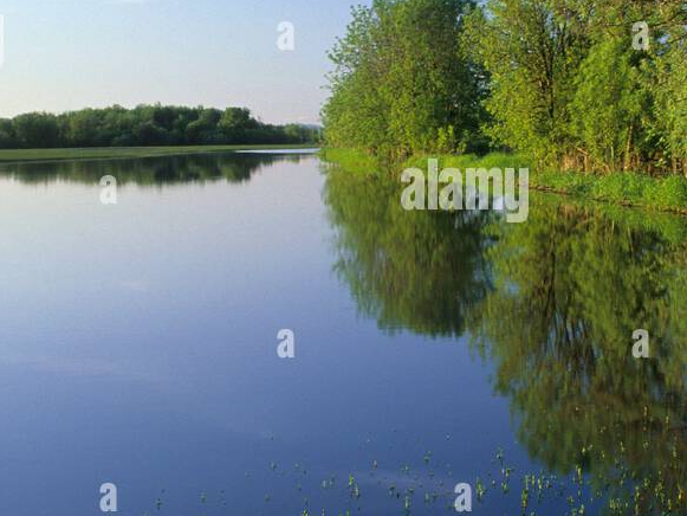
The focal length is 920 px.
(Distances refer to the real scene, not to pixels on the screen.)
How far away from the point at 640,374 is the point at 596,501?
4.60 metres

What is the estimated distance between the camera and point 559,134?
5011 cm

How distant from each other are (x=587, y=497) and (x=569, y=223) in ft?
80.7

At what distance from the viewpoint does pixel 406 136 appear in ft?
237

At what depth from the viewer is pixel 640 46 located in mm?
34918

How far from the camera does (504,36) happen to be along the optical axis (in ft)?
172

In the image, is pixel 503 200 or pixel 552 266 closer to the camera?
pixel 552 266

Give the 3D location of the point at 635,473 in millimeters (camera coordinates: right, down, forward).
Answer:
(2899, 2145, 8885)

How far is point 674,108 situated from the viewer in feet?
98.0

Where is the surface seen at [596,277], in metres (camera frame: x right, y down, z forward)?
(5.73, 0.45, 20.33)

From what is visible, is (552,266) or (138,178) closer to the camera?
(552,266)

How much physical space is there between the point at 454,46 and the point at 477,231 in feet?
149

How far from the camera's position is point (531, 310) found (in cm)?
1727

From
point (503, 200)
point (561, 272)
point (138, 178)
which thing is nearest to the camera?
point (561, 272)

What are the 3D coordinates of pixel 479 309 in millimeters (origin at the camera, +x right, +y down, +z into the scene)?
(2673, 1006, 17816)

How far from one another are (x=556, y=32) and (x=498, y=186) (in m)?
9.40

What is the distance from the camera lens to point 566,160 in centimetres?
5059

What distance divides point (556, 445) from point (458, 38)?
6801 cm

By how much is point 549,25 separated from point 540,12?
2.91ft

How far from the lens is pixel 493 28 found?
175ft

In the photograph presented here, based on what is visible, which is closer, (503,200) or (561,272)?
(561,272)

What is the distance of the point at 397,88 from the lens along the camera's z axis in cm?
7459

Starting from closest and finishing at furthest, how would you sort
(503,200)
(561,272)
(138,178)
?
(561,272)
(503,200)
(138,178)
